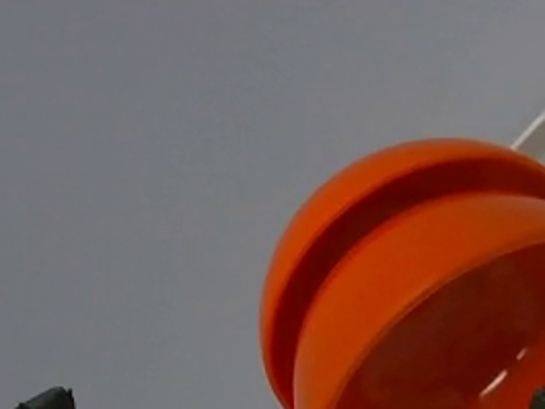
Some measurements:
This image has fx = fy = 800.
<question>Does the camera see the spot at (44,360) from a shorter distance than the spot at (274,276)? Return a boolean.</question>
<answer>False</answer>
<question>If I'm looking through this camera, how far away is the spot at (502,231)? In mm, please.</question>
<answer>~191 mm.</answer>
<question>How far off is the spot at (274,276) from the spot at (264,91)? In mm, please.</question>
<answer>~310 mm.</answer>
